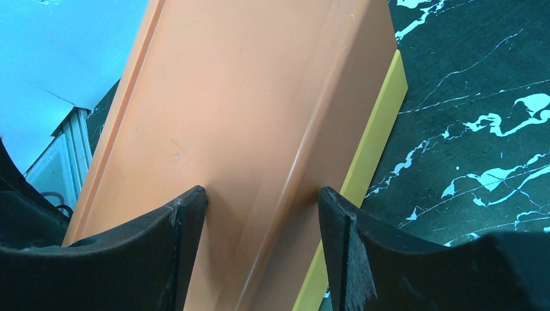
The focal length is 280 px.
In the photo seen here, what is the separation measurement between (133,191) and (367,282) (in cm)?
15.9

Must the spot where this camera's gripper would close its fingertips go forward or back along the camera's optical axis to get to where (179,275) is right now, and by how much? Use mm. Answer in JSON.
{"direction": "back", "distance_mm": 42}

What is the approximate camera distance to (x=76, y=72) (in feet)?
1.56

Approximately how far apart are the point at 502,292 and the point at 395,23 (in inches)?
10.98

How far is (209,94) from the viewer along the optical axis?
159mm

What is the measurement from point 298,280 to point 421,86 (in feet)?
0.62

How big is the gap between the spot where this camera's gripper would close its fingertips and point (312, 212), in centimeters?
3.0

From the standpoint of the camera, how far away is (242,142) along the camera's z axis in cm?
14.2

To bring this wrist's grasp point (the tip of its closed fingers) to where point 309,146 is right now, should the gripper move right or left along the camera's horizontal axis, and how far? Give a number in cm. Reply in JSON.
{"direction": "right", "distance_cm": 2.3}

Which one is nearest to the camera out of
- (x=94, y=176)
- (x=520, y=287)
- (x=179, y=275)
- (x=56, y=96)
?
(x=520, y=287)

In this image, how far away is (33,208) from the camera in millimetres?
212

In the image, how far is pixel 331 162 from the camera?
0.488 ft

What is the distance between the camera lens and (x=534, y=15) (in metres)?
0.21

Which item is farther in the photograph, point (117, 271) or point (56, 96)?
point (56, 96)

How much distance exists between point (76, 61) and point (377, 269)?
559mm

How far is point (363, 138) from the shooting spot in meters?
0.18

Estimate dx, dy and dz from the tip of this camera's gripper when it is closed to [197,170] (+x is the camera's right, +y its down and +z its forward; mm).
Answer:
(-35, -11, 6)

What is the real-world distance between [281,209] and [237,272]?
0.04 meters

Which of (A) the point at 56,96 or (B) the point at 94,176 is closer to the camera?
(B) the point at 94,176

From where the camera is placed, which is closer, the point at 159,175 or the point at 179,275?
the point at 179,275

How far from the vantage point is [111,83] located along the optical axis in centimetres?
49.9

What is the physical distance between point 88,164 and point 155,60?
1.346 feet

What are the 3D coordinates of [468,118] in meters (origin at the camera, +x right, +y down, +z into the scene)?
(0.152, -0.032, 0.220)

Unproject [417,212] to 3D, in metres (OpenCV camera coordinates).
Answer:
(0.116, 0.044, 0.228)

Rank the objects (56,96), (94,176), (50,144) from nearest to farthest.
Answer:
(94,176) → (56,96) → (50,144)

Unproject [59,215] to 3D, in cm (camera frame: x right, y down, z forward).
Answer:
(-17.5, 4.6, 22.6)

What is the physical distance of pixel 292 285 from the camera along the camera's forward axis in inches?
6.58
